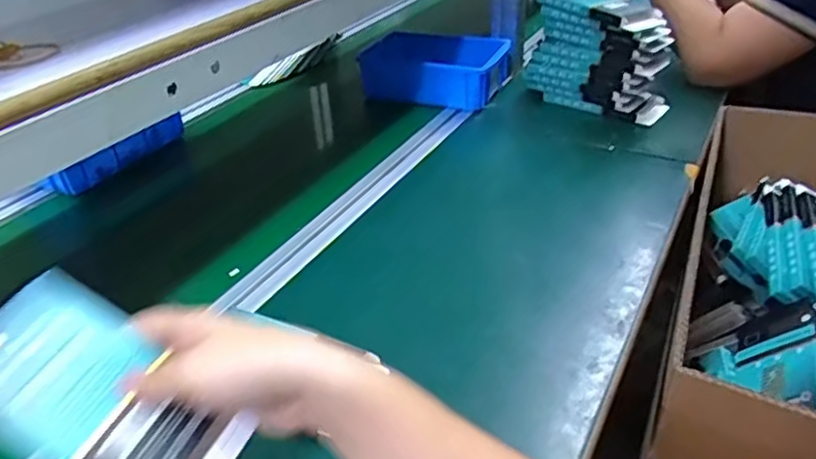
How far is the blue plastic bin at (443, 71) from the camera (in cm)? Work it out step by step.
Opposite edges: (357, 64), (509, 74)
Physical span ≈ 22.1 cm
Apparent span = √((509 − 357)² + (74 − 64)²) = 152 px
Focal length ≈ 660 px
Distance = focal length × physical span ÷ apparent span = 660 × 22.1 ÷ 152 = 96.0 cm
